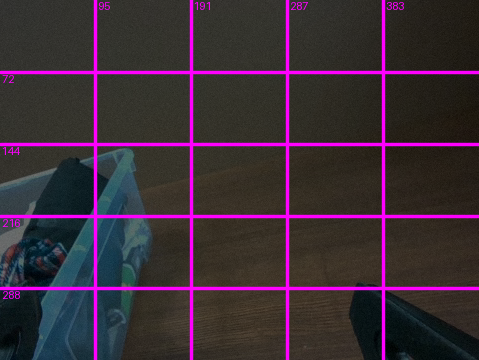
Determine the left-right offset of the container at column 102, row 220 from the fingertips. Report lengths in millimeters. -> 95 left
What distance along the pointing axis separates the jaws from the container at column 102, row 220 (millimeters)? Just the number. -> 184
